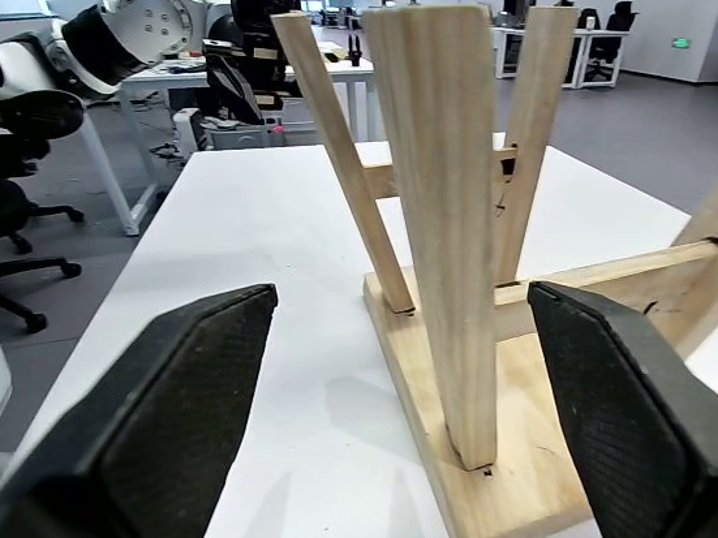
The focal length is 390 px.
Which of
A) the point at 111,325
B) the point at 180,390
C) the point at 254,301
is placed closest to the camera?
the point at 180,390

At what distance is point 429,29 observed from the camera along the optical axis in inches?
3.77

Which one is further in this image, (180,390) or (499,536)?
(499,536)

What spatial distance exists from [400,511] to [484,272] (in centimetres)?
15.6

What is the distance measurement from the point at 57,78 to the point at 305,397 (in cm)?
37.2

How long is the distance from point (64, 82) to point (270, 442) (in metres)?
0.379

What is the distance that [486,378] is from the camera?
0.558 feet

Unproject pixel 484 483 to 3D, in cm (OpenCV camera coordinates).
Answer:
(6.6, 11.3, 20.2)

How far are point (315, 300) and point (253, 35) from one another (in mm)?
229

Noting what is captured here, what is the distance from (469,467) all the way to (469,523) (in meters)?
0.026

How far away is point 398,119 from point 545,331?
72 millimetres

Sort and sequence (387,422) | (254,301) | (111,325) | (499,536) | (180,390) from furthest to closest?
(111,325), (387,422), (499,536), (254,301), (180,390)

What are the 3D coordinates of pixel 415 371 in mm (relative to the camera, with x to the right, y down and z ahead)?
(39, 71, 269)

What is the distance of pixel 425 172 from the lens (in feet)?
0.387

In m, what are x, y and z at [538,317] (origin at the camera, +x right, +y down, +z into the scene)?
(0.044, 0.012, 0.093)

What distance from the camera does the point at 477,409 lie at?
18.1 centimetres

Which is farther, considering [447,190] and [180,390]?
[447,190]

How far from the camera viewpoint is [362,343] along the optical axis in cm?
33.2

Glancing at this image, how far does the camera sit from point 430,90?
0.104 m

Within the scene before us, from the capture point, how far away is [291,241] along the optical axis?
0.497m

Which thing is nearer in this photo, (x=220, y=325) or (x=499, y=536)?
(x=220, y=325)

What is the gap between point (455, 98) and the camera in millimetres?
104

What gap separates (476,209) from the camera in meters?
0.122
